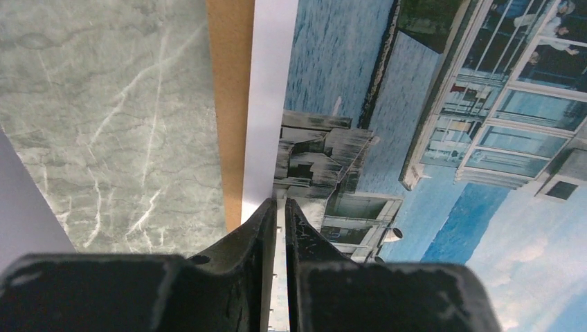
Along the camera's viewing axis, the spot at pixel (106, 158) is 5 in out.
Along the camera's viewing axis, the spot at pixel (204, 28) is 4 in out.
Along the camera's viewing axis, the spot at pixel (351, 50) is 4 in out.
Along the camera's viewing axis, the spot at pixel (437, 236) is 6 in out.
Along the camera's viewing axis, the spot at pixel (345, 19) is 4 in out.
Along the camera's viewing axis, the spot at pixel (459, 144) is 5 in out.
